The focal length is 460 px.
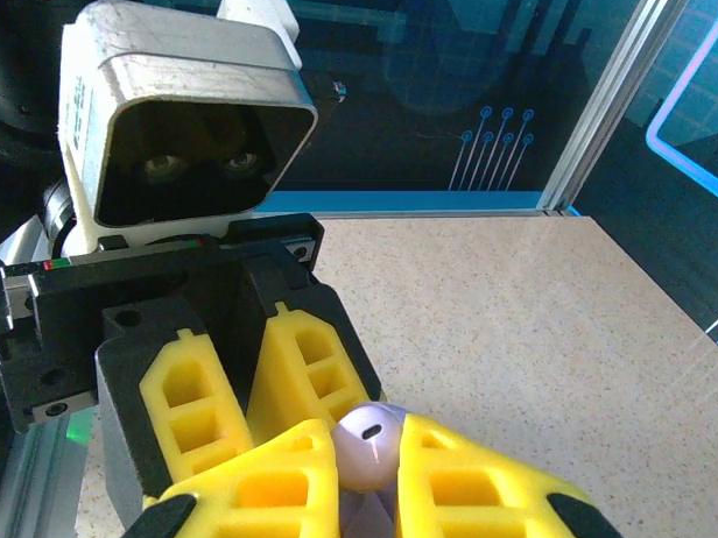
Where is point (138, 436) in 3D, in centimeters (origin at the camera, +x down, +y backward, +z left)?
(3.5, -9.4, 4.6)

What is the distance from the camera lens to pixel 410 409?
42.4cm

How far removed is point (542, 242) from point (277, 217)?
594 mm

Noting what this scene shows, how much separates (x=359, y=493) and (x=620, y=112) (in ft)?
2.564

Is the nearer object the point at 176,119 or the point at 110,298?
the point at 176,119

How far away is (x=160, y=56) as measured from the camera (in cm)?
7.7

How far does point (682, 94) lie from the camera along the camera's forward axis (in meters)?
0.609

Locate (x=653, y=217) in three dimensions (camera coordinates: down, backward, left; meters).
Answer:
(-0.075, -0.654, -0.426)

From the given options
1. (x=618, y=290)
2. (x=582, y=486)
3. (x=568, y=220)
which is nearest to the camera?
(x=582, y=486)

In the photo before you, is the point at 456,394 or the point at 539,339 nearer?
the point at 456,394

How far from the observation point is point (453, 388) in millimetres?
450

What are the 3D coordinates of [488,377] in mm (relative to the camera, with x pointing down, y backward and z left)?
(112, -468, -134)

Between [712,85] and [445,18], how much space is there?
1.142 feet

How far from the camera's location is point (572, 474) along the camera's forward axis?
1.317 feet

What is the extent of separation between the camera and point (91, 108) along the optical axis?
0.079m

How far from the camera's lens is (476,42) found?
0.600 metres

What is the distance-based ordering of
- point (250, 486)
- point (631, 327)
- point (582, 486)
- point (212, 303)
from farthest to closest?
point (631, 327)
point (582, 486)
point (212, 303)
point (250, 486)

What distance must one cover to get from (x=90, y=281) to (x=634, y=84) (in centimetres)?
77.8

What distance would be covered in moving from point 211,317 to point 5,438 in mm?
315

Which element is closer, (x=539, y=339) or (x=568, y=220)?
(x=539, y=339)

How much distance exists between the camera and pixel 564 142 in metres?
0.754

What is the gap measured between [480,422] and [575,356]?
161mm

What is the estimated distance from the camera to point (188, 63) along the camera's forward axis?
0.260 ft
